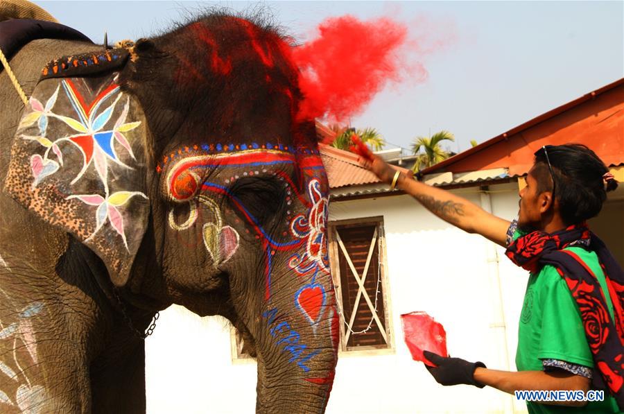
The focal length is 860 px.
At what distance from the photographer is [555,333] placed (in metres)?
2.59

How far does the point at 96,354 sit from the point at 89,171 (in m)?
0.81

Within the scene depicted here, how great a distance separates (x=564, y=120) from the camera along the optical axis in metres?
10.1

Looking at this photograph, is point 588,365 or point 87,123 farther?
point 87,123

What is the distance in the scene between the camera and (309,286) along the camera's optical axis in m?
3.48

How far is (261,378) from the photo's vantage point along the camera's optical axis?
3525 millimetres

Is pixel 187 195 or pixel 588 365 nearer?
pixel 588 365

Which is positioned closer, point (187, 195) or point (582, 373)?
point (582, 373)

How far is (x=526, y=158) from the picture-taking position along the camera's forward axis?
1016 cm

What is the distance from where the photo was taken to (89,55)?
3.63 meters

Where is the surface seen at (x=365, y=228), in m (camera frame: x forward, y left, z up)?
(11.80, -0.74, -0.29)

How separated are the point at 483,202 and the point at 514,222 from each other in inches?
311

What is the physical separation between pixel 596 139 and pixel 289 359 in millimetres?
7530

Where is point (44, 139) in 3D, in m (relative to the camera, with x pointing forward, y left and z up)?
(3.50, 1.09, 0.27)

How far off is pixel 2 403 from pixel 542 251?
7.14ft

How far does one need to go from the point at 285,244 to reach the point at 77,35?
5.20ft

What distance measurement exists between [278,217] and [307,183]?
0.20 m

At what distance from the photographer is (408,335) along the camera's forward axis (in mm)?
2881

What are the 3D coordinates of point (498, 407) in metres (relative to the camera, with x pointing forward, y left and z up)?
(10.68, -2.31, -2.49)

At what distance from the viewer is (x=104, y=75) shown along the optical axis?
11.9ft

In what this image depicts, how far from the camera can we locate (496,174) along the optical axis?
10.3m
